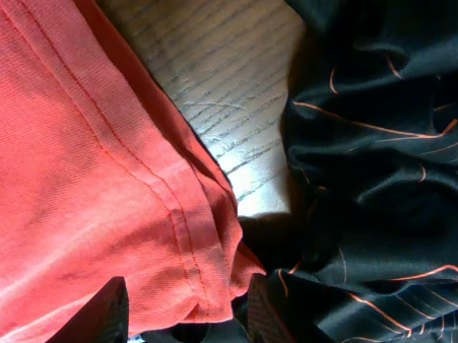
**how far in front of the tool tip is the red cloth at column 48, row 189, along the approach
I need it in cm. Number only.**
5.0

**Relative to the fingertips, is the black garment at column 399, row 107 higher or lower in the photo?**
higher

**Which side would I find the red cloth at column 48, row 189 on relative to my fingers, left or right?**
left

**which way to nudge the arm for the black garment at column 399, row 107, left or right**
right

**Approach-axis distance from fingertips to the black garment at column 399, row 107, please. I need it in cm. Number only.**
3.8

